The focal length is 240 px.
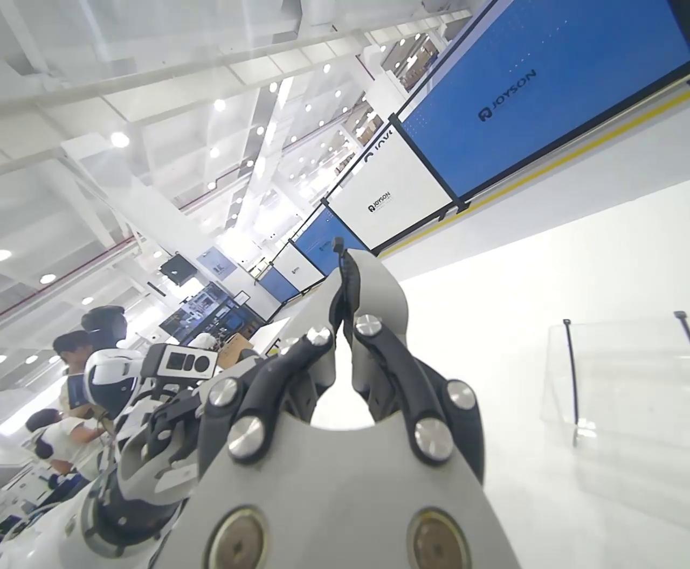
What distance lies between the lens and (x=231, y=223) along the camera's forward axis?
5.512 meters

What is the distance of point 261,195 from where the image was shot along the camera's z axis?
18.135ft

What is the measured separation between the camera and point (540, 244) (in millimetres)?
380

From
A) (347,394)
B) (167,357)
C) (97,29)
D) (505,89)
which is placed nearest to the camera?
(167,357)

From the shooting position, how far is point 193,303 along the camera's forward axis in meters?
3.855

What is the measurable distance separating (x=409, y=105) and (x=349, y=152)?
4.152m

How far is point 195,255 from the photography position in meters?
3.290

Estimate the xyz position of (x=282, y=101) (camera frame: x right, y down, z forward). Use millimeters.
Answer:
(-1469, -2984, 4342)

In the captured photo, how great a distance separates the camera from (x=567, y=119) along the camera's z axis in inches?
62.40

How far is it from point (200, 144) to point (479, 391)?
498.7 cm

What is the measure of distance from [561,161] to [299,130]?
523.7 centimetres

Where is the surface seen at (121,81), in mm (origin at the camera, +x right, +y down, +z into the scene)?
(-2504, -1913, 2468)

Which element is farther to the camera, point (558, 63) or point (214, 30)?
point (214, 30)

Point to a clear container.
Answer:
(620, 378)

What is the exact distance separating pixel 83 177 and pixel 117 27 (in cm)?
151.8

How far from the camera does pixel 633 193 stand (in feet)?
3.686

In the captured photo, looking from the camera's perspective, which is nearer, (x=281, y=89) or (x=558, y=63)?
(x=558, y=63)

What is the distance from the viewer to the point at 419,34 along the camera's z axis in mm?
4926
